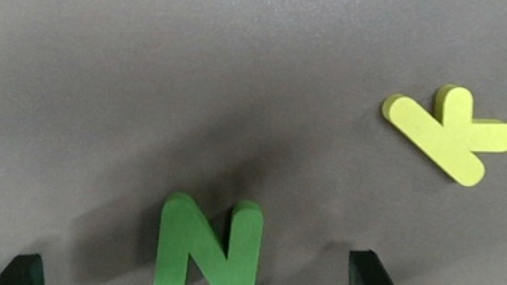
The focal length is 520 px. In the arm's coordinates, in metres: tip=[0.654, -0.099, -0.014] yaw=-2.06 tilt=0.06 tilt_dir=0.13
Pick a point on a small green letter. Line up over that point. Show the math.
Small green letter: at (230, 270)
Spot straight below the gripper: (197, 260)
Error right in the picture: about 0.011 m
Error up in the picture: about 0.003 m
Picture right, in the arm's axes = (cos(yaw), sin(yaw)) = (cos(-2.06), sin(-2.06)) = (-0.470, -0.883)
Picture up, in the arm's axes = (-sin(yaw), cos(yaw)) = (0.883, -0.470)
Move = error right * picture right + error up * picture up = 0.011 * (-0.470, -0.883) + 0.003 * (0.883, -0.470) = (-0.003, -0.011) m
Goal = tip + move = (0.654, -0.099) + (-0.003, -0.011) = (0.651, -0.110) m
Length of the move = sqrt((-0.003)^2 + (-0.011)^2) = 0.011 m
Already lined up (within 0.02 m)? 0.011 < 0.02, so yes
